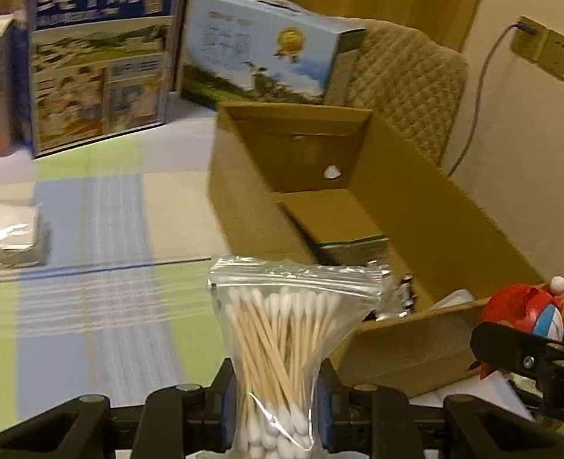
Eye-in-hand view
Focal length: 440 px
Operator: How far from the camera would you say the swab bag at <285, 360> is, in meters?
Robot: 0.13m
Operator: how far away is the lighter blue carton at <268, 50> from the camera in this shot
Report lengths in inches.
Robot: 25in
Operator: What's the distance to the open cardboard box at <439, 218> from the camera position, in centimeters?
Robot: 46cm
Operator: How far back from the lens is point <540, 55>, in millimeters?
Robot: 765mm
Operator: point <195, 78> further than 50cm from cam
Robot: Yes
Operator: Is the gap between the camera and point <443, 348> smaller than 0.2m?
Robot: No
